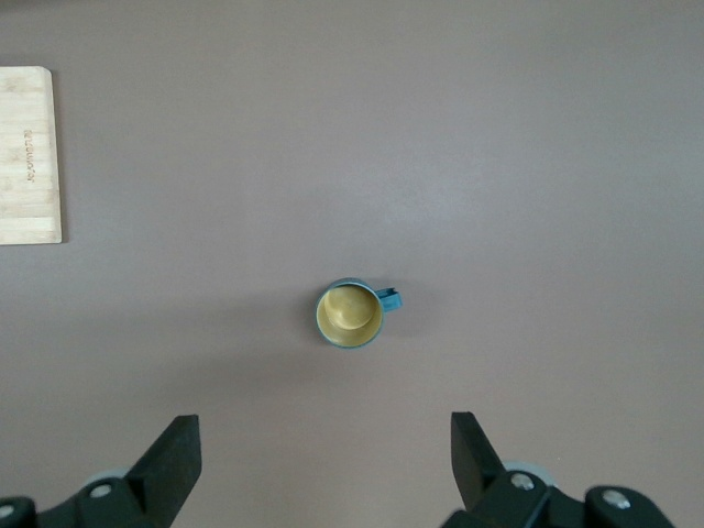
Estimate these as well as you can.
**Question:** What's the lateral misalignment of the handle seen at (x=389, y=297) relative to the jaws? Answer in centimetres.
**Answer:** right by 6.2

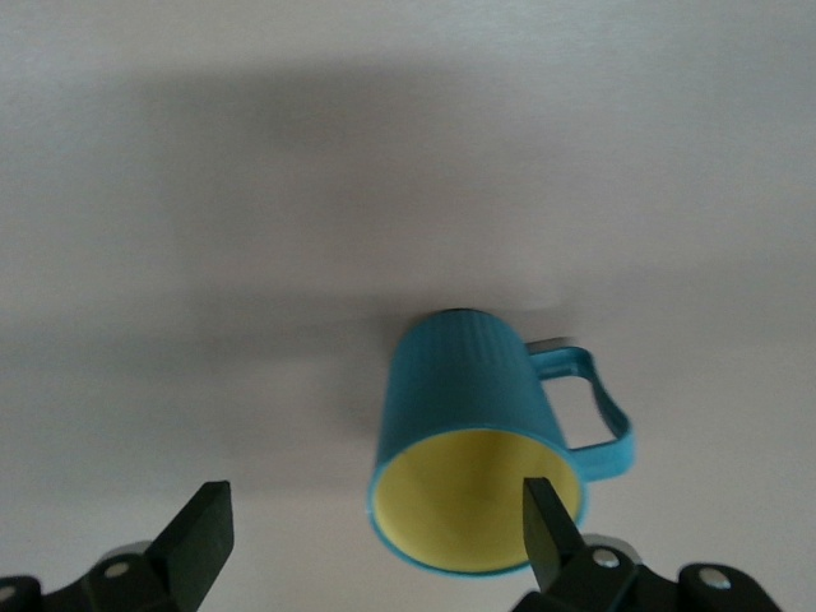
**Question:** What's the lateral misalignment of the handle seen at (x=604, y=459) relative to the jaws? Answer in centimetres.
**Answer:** right by 8.7

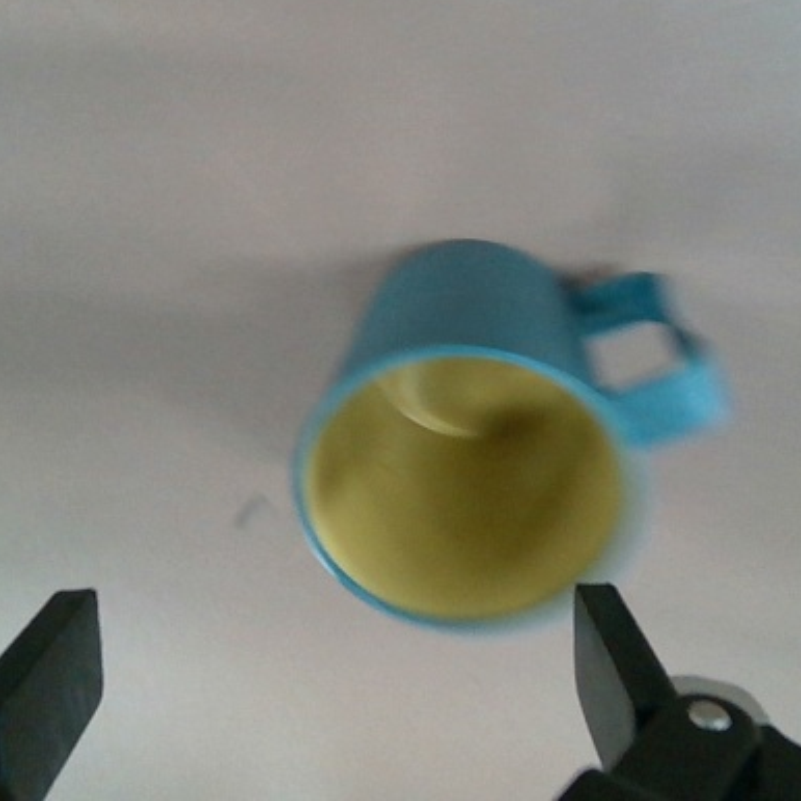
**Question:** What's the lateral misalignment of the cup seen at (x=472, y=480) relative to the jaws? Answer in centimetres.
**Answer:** right by 3.8

